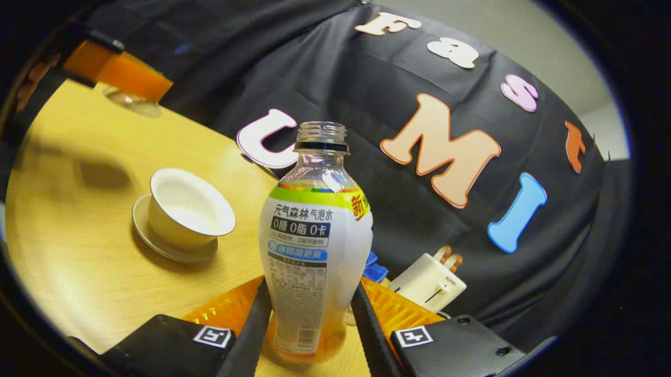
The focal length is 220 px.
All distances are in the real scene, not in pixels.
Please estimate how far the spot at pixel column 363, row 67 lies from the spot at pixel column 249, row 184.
~0.762m
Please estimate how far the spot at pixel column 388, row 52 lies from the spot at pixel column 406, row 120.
~0.428m
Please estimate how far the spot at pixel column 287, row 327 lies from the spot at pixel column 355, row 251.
~0.074m
